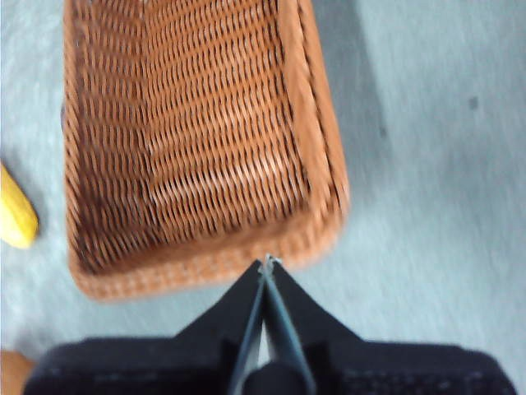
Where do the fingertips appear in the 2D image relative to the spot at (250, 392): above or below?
above

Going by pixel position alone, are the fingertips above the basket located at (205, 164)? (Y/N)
N

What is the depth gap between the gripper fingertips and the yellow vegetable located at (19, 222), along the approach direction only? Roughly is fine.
20 cm

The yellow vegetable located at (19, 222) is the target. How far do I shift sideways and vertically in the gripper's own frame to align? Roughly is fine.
23 cm to the left / 8 cm down

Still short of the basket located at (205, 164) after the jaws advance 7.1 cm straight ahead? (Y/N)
Y

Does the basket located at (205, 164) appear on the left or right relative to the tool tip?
left

